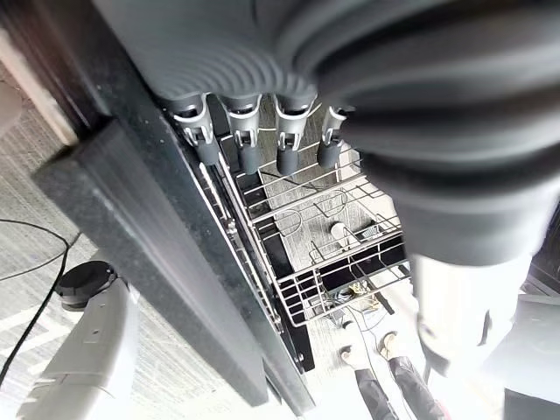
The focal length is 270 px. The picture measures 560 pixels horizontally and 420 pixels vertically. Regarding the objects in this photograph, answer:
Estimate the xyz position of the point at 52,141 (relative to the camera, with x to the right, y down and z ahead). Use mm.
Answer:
(-523, -190, 607)

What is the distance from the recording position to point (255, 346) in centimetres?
22.1

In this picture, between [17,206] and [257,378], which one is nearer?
[257,378]

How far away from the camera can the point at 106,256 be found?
0.094 meters

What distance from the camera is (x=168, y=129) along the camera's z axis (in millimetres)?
131

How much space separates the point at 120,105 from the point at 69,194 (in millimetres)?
44

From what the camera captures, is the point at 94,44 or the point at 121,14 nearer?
the point at 121,14

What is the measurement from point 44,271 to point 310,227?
0.820 metres

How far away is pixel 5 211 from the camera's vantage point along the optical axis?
0.663 m

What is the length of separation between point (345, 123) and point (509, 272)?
7.3cm

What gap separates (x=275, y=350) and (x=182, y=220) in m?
0.155

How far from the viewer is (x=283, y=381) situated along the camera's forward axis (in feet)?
0.852

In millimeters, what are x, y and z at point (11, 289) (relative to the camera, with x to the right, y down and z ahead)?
(-808, 188, 793)

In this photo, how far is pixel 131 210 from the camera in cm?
9.3

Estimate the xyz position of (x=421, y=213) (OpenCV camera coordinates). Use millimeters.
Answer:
(38, -4, 76)

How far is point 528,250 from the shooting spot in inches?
3.20

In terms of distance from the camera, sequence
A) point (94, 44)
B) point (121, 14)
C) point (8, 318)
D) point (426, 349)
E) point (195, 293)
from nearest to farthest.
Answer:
point (121, 14)
point (94, 44)
point (195, 293)
point (426, 349)
point (8, 318)

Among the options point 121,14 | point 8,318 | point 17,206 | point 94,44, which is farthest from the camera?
point 8,318

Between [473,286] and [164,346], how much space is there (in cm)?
123.7

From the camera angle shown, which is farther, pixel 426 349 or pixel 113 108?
pixel 426 349

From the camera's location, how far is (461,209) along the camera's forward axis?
65 millimetres

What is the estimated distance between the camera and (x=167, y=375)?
1.213 m
